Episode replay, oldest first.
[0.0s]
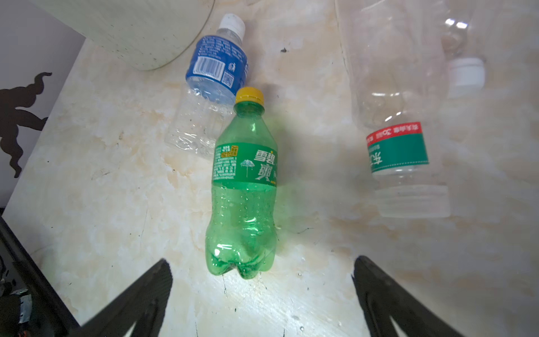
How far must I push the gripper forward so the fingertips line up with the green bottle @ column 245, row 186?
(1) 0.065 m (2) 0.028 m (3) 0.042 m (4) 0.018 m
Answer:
1
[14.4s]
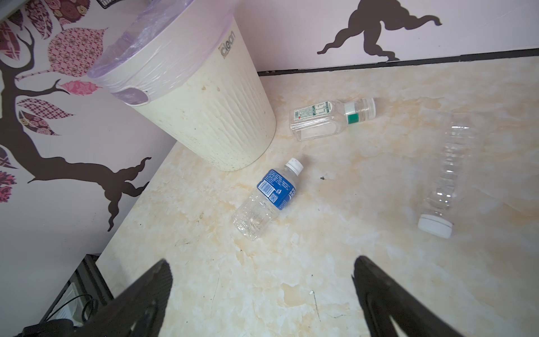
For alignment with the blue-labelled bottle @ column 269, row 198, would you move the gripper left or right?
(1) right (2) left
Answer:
1
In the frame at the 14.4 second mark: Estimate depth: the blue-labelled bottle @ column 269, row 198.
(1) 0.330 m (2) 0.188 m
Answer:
1
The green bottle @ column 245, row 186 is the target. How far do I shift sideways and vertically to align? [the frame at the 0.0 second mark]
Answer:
left: 0.011 m and up: 0.001 m
